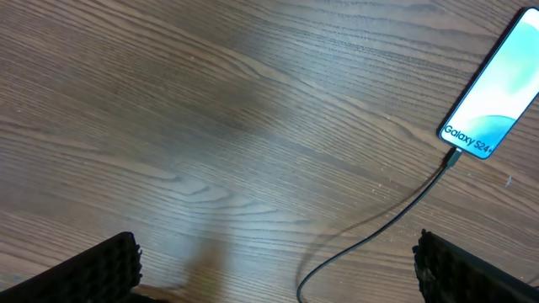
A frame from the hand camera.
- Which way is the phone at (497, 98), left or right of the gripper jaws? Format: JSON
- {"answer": "right"}
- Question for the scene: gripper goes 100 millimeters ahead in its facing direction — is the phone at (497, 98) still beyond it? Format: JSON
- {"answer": true}
